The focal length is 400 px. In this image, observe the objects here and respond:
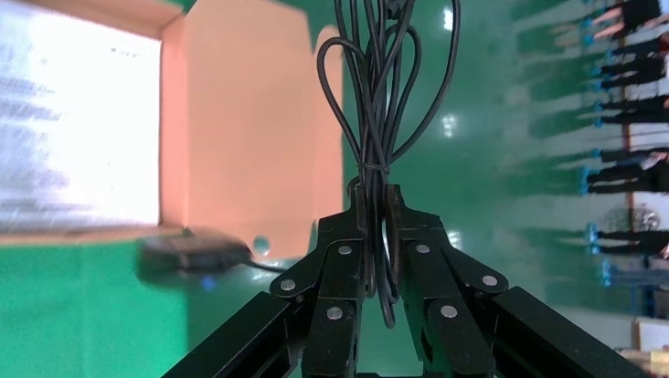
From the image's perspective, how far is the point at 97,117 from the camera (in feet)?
1.317

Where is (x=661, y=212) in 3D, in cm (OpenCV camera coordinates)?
(296.5, 21.1, 346.0)

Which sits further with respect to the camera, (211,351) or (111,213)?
(111,213)

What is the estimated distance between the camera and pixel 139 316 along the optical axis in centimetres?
42.3

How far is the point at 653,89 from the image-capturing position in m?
3.370

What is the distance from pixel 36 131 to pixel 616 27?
14.449 feet

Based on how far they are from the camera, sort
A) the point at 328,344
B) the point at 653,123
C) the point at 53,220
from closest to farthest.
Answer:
the point at 328,344 < the point at 53,220 < the point at 653,123

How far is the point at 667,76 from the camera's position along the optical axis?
3299 millimetres

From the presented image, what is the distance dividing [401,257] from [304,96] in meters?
0.411

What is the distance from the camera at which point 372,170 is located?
5.67 inches

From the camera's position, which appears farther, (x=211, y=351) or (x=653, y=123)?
(x=653, y=123)

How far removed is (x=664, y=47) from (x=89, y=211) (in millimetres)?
4425

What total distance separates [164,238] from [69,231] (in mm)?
82

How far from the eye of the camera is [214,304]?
1.595ft

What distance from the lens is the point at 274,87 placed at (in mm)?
474

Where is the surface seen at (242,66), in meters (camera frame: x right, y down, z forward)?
(-0.102, -0.137, 0.451)

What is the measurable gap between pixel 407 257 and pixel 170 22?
0.430m

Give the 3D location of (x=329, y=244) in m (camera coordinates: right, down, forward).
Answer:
(-0.001, 0.016, 0.118)

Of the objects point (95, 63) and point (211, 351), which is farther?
point (95, 63)

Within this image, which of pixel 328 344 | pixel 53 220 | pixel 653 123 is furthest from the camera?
pixel 653 123

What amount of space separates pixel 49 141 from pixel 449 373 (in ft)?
1.370

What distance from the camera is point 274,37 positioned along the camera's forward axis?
18.83 inches

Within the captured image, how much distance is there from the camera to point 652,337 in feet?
11.431
